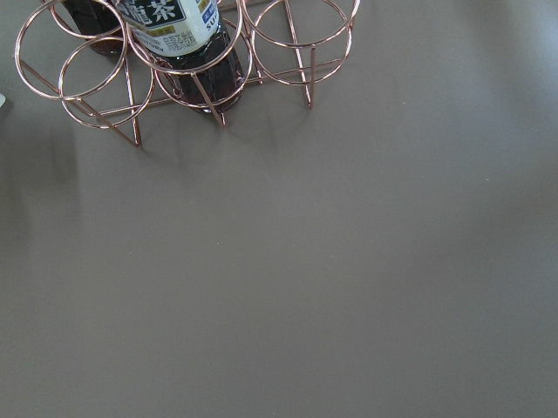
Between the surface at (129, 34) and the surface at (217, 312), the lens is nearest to the surface at (129, 34).
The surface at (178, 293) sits 38.5 cm from the camera.
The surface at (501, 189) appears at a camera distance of 38.4 cm.
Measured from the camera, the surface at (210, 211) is 39.6 cm away.
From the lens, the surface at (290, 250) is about 38.6 cm away.
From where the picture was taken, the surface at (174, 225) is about 39.6 cm away.
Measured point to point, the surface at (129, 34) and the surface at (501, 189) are 35.1 cm apart.
